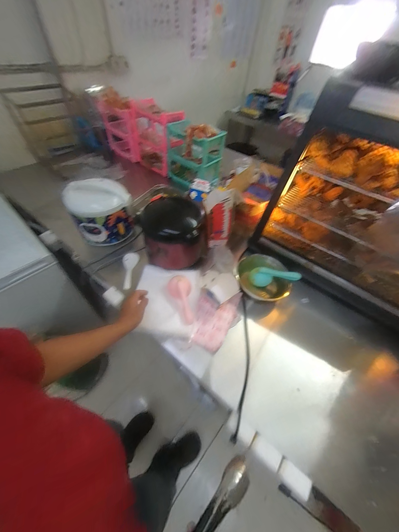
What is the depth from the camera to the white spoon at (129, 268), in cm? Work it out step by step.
Opposite edges: (135, 252), (123, 290)
True span across the line of sight ~ 17.6 cm
Span in the image = sqrt((135 - 123)**2 + (290 - 252)**2) = 40 px
Focal length ~ 190 px
Distance = focal length * true span / span in the image = 190 * 17.6 / 40 = 83.6 cm
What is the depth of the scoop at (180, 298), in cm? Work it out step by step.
Opposite edges: (181, 275), (186, 324)
True span across the line of sight ~ 19.2 cm
Span in the image = sqrt((186 - 181)**2 + (324 - 275)**2) = 49 px
Distance = focal length * true span / span in the image = 190 * 19.2 / 49 = 74.4 cm
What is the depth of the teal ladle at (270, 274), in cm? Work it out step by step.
Opposite edges: (252, 283), (300, 273)
True span across the line of sight ~ 21.4 cm
Span in the image = sqrt((300 - 252)**2 + (283 - 273)**2) = 49 px
Distance = focal length * true span / span in the image = 190 * 21.4 / 49 = 83.0 cm
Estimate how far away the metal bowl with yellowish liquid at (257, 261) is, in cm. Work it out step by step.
Opposite edges: (238, 282), (292, 282)
True span across the line of sight ~ 23.8 cm
Span in the image = 292 - 238 = 54 px
Distance = focal length * true span / span in the image = 190 * 23.8 / 54 = 83.7 cm
